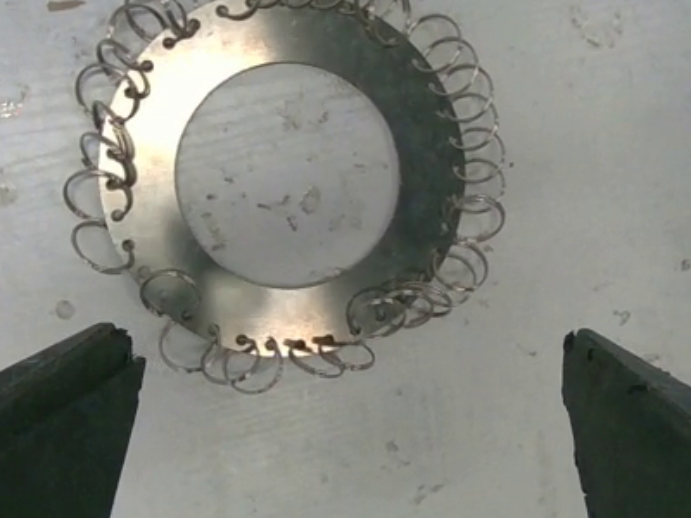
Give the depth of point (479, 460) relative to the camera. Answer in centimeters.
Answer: 31.8 cm
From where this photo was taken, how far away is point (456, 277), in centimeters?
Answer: 30.7 cm
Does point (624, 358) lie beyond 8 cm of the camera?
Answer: yep
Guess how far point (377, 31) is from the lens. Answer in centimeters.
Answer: 28.8 cm
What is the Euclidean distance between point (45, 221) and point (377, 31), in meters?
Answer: 0.143 m
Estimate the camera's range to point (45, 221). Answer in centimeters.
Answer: 27.5 cm
